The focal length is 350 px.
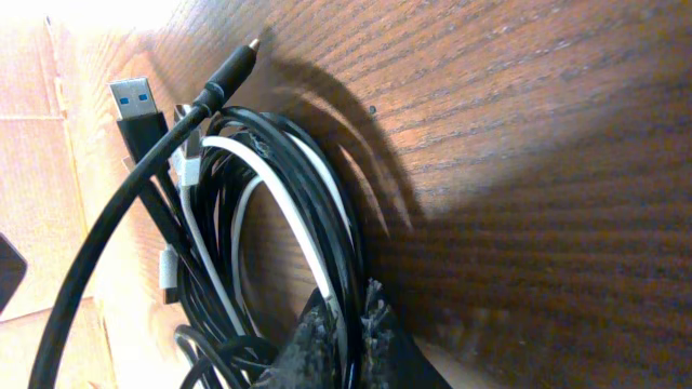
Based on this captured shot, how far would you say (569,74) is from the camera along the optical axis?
5.5 cm

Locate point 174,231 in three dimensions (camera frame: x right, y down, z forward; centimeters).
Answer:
(-6.6, 1.5, 13.8)

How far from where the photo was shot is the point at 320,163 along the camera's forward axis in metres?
0.10

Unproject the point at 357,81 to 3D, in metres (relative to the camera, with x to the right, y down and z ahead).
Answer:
(0.004, -0.029, 0.090)

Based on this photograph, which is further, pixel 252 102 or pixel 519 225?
pixel 252 102

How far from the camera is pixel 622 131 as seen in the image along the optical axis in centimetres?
5.1

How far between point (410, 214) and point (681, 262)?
4.7 cm

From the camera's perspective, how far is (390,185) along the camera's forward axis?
3.41 inches

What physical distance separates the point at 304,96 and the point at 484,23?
0.191 feet

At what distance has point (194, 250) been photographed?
14.2 centimetres

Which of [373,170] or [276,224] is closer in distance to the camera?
[373,170]

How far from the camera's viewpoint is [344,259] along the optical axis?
0.292ft

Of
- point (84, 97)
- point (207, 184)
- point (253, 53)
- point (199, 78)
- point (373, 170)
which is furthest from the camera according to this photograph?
point (84, 97)

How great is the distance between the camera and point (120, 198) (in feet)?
0.32

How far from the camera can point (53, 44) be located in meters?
0.69

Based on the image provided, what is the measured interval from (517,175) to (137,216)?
1.136 feet

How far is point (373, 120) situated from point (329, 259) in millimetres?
37

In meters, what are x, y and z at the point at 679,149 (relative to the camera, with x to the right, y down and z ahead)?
(0.046, -0.006, 0.047)

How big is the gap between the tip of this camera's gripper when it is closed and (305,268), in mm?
31

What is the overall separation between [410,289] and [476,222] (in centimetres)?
2.6

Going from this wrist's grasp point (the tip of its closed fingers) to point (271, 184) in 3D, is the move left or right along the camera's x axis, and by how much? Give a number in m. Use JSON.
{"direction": "left", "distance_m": 0.019}

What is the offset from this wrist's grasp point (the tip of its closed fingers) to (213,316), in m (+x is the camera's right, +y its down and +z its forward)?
(-0.053, 0.016, 0.050)

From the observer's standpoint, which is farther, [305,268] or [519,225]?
[305,268]

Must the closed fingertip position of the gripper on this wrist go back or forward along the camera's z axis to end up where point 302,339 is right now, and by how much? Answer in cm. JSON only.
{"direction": "back", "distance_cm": 2.7}

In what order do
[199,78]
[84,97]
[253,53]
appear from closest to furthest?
[253,53]
[199,78]
[84,97]

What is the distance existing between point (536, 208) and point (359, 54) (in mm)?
55

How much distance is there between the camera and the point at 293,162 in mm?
94
